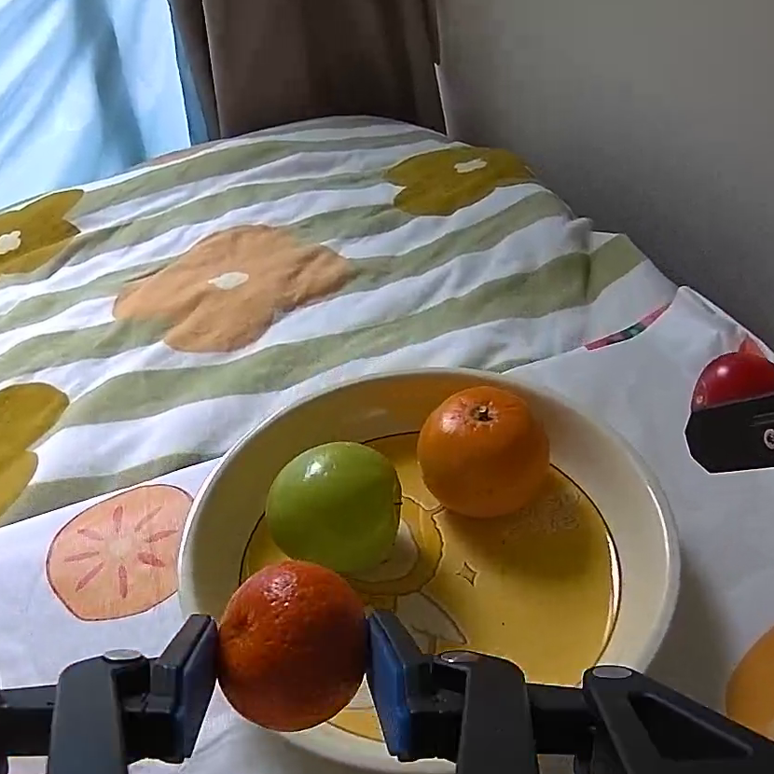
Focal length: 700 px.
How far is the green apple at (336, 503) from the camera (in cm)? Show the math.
Actual size ~ 5.4 cm
Edge pixels: (271, 482), (400, 525)
Size in the image = sqrt((400 - 271)**2 + (525 - 482)**2) = 136 px
Distance from the camera = focal length * actual size / size in the image = 700 * 5.4 / 136 = 27.8 cm
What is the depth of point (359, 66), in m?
1.302
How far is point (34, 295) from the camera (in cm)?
92.2
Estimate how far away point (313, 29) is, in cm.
122.7
